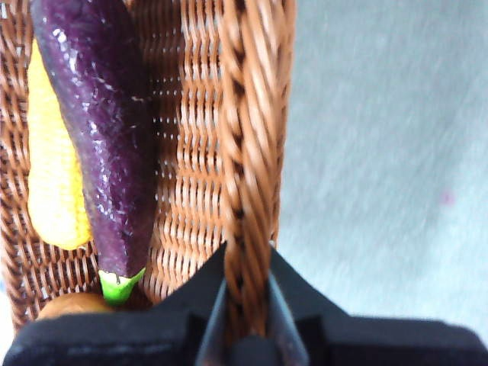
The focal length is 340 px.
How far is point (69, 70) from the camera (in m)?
0.142
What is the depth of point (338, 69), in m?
0.307
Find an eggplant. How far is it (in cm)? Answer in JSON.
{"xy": [103, 130], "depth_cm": 15.3}
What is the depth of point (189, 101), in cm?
17.5
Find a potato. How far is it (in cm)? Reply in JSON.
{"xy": [72, 305], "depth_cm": 21.1}
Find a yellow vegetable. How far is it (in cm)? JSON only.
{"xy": [52, 183], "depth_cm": 18.9}
